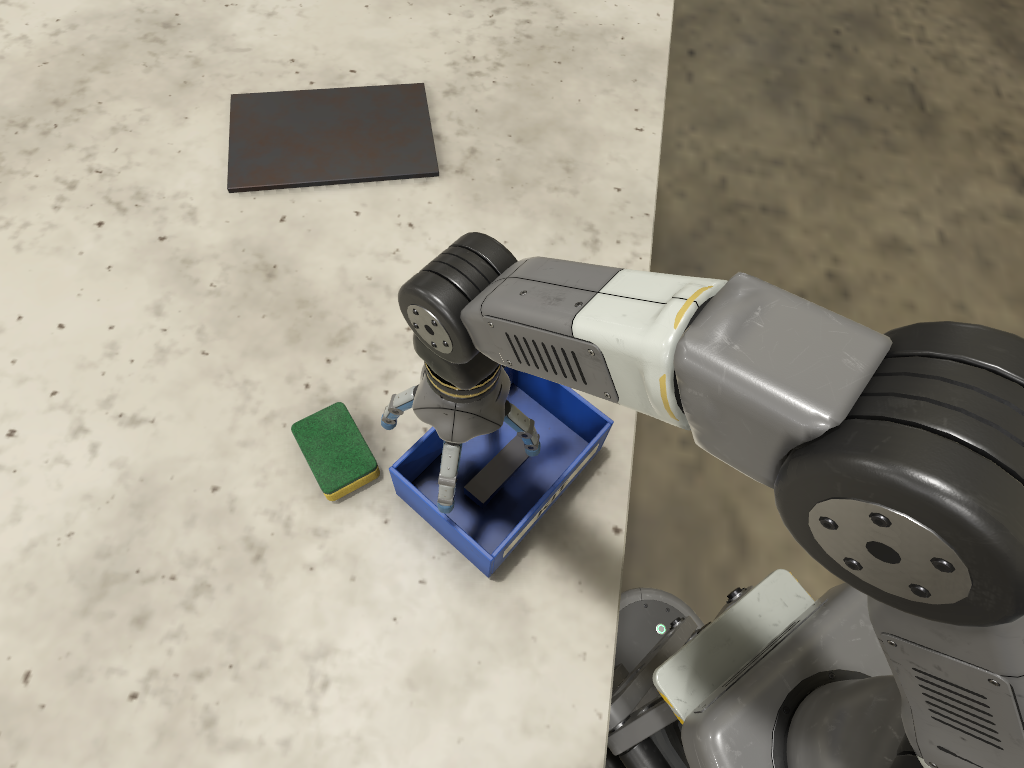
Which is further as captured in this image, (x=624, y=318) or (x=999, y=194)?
(x=999, y=194)

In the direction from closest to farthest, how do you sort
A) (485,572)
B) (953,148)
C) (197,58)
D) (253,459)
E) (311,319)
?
(485,572)
(253,459)
(311,319)
(197,58)
(953,148)

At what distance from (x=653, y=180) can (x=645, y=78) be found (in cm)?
23.8

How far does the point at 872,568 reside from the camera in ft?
0.80

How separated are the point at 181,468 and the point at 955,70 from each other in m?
3.20

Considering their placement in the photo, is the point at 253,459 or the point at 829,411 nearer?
the point at 829,411

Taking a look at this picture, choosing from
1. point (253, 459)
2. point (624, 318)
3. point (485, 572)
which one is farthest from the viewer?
point (253, 459)

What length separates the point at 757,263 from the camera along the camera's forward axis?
2053mm

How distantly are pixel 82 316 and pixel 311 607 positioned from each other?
47.9 cm

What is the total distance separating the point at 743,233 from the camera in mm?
2110

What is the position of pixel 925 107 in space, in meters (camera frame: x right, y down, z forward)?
(1.611, -1.077, 2.478)

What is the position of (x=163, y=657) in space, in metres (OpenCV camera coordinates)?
(-0.341, 0.268, 0.623)

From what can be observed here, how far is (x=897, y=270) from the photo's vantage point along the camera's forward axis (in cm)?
207.7

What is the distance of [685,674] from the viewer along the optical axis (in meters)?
0.62

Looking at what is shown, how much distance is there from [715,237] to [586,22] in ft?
3.61

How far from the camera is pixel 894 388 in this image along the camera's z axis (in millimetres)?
231

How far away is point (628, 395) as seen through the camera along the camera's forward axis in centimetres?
30.9

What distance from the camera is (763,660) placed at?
57.0 cm

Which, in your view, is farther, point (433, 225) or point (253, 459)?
point (433, 225)

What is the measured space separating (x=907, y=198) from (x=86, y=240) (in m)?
2.44

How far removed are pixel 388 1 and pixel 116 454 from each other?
90.2cm

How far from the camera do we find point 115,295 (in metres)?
0.81

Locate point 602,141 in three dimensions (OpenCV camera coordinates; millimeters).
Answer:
(143, -383, 1004)
